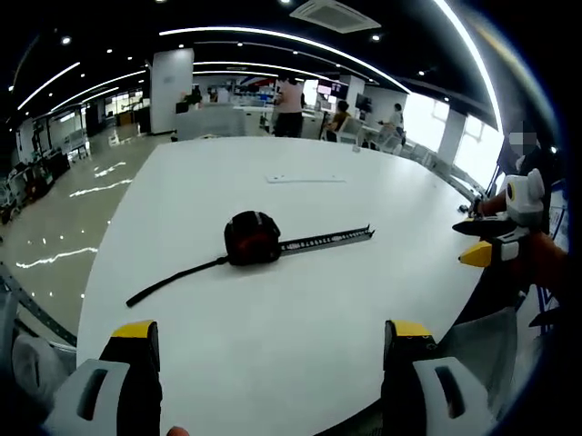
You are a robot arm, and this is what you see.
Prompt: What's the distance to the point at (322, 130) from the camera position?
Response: Its depth is about 323.2 centimeters.

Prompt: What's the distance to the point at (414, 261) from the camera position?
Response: Its depth is about 37.5 centimeters.

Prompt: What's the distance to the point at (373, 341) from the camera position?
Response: Its depth is about 22.7 centimeters.

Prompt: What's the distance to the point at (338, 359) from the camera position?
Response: Its depth is about 20.7 centimeters.

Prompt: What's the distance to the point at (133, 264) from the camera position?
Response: Its depth is about 26.9 centimeters.

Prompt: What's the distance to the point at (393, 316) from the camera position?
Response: Its depth is about 26.1 centimeters.

